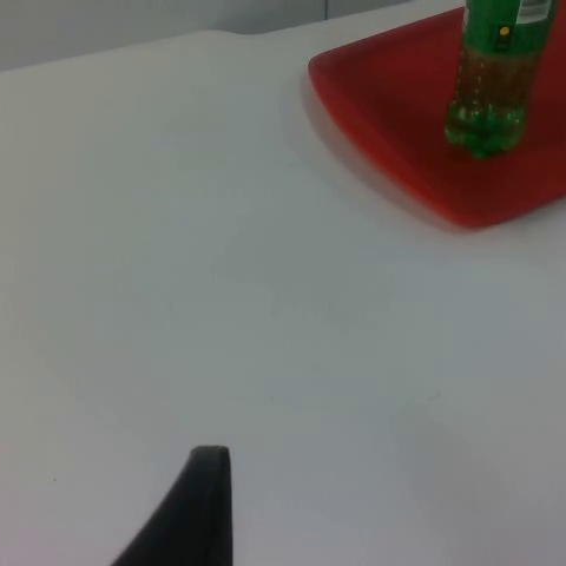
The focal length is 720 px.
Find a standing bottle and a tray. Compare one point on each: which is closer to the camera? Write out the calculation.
Standing bottle: at (489, 81), depth ≈ 53.3 cm
Tray: at (399, 130), depth ≈ 61.1 cm
Depths: 53.3 < 61.1
Closer to the camera: standing bottle
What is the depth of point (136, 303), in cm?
51.0
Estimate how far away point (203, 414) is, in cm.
44.9
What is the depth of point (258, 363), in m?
0.471
